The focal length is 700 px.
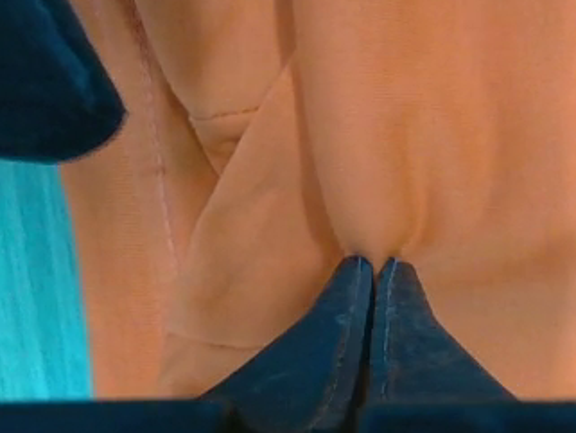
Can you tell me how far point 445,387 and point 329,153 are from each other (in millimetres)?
80

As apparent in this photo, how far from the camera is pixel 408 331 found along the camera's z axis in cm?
9.9

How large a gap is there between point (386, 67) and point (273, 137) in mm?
30

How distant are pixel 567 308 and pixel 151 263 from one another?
9.9 cm

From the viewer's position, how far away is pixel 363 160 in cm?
14.9

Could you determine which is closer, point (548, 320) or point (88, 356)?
point (548, 320)

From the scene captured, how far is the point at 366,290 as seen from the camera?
0.121 meters

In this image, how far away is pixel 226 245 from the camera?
0.162 metres

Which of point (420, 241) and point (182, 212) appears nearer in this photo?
point (420, 241)

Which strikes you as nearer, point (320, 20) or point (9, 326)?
point (320, 20)

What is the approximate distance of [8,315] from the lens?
7.31 inches

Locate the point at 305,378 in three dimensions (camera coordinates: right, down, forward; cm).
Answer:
(0.2, 1.9, 8.5)

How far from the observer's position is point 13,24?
0.096 metres

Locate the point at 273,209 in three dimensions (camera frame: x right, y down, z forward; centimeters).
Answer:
(-0.3, -0.2, 16.0)

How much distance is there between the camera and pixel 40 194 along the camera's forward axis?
0.179 metres

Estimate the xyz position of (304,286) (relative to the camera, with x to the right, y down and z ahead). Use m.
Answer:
(0.004, 0.016, 0.161)

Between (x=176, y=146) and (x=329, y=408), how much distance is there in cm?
10.8

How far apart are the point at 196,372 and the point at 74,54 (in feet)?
0.293

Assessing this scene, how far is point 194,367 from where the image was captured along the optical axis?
6.65 inches

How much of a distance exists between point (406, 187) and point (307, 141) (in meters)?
0.025

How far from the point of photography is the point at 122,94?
170 mm
